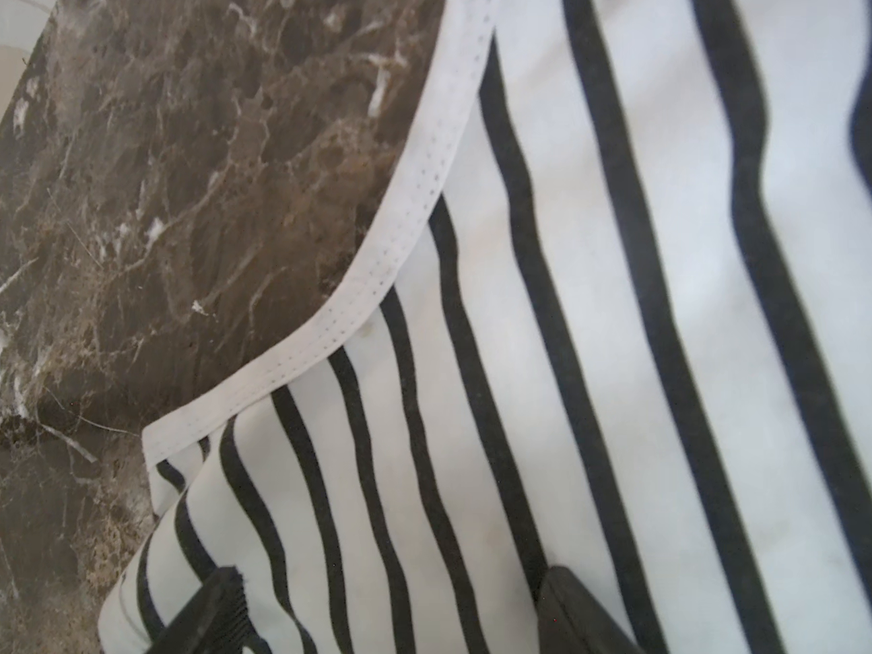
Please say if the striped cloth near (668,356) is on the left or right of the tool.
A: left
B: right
B
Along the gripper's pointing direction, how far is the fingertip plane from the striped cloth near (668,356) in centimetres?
0.8 cm.
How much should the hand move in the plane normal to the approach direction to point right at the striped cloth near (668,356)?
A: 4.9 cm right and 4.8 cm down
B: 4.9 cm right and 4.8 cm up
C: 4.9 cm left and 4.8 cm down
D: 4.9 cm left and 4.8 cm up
B
